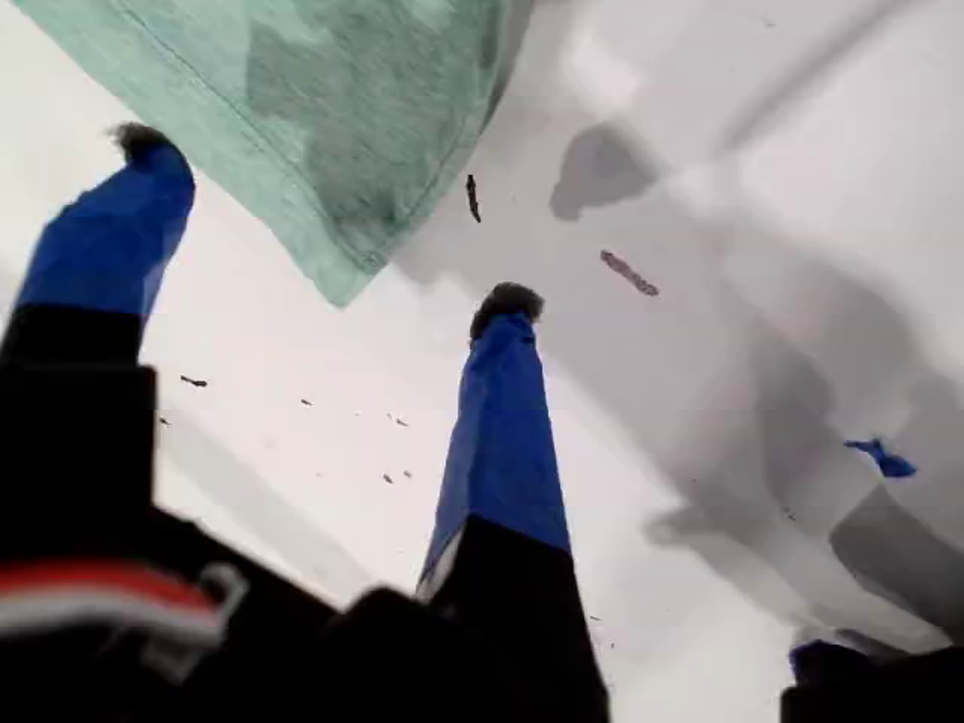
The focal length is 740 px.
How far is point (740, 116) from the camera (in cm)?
13.6
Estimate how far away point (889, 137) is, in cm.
13.0
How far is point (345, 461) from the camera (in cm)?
23.7
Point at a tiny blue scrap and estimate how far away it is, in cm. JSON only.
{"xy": [895, 467], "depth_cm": 16.8}
